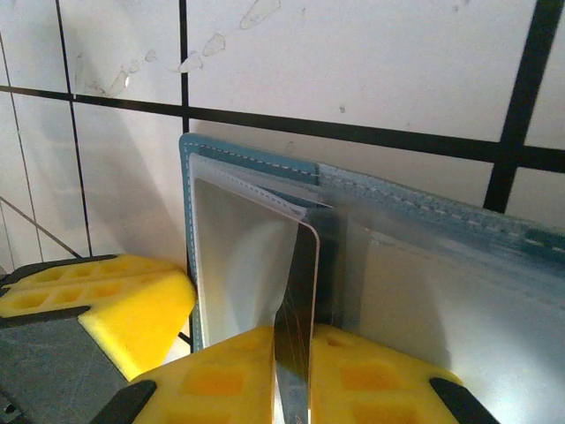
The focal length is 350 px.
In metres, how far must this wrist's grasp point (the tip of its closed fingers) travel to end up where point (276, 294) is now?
0.014

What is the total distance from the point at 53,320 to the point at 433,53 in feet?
0.402

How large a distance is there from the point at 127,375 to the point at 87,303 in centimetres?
2.7

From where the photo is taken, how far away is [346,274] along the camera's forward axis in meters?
0.086

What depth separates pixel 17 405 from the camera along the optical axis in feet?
0.350

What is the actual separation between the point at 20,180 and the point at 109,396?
9.21 inches

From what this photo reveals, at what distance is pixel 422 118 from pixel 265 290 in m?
0.062

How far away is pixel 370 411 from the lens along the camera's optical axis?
0.187 ft

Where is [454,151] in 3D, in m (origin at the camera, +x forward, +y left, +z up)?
(0.070, -0.035, 0.013)

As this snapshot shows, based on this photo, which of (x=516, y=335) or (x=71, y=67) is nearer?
(x=516, y=335)

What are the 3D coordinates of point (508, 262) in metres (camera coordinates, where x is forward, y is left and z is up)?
(0.061, -0.040, -0.008)

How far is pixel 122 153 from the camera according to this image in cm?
15.8

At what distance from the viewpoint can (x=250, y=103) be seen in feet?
0.337

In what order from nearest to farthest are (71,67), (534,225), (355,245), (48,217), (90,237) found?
(534,225), (355,245), (71,67), (90,237), (48,217)

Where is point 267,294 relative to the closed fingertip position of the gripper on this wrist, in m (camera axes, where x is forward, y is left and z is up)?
(0.010, 0.006, 0.011)

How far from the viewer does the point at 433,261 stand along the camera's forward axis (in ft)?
0.231

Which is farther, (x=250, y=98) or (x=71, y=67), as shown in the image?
(x=71, y=67)

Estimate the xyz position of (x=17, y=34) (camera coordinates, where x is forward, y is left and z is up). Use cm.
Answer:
(20.8, 15.9, 10.9)

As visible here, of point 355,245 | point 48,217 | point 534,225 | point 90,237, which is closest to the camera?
point 534,225

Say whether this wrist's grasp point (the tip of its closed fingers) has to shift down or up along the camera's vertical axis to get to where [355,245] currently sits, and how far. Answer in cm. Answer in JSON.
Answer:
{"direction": "up", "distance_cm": 2.7}

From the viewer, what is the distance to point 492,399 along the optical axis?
68 mm

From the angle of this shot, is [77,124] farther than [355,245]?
Yes

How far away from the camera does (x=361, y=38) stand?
0.077 meters

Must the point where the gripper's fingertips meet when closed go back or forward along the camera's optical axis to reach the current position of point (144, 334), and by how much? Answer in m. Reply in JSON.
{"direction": "forward", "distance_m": 0.026}

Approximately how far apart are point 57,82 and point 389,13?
186 millimetres

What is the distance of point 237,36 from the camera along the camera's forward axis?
10.0 centimetres

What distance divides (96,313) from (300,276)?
68mm
